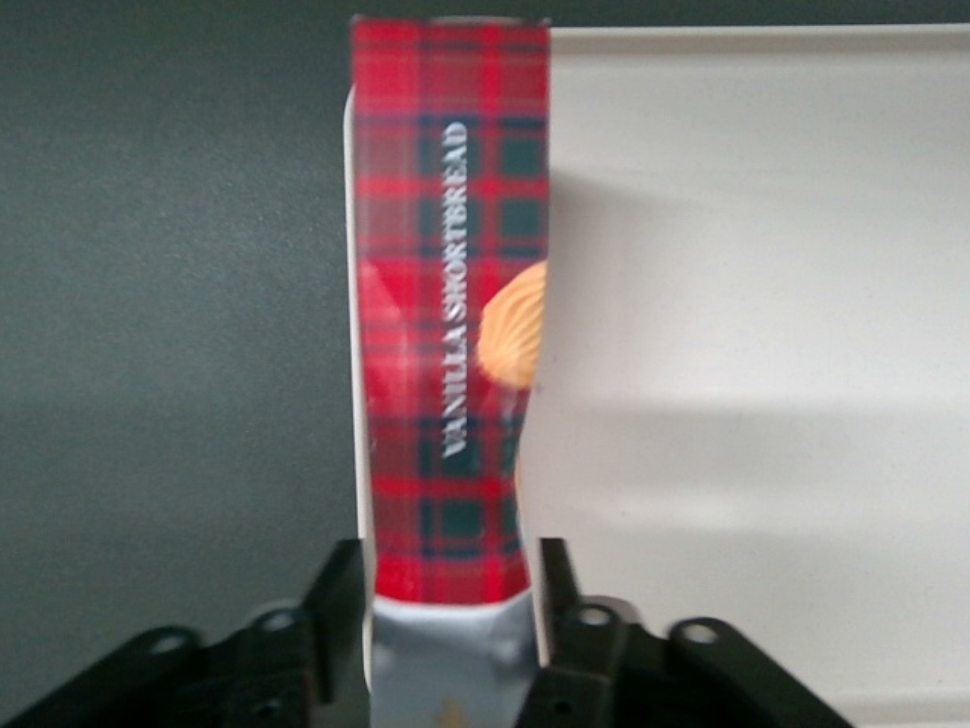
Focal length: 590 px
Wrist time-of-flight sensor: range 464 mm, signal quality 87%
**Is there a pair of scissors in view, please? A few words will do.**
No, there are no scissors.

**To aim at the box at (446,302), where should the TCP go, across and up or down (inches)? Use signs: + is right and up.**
(0.2, 2.9)

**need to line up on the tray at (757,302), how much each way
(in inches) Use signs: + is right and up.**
(4.6, 2.7)

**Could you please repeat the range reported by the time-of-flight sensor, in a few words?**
464 mm

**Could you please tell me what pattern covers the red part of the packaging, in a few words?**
A tartan plaid pattern

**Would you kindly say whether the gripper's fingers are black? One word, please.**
Yes

